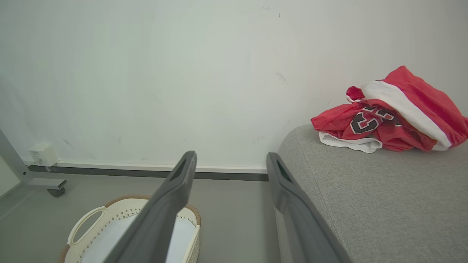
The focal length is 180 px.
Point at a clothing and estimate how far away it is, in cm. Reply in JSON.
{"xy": [395, 113], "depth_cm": 27.2}
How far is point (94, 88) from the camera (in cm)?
62.6
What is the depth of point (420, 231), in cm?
19.2
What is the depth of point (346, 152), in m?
0.335
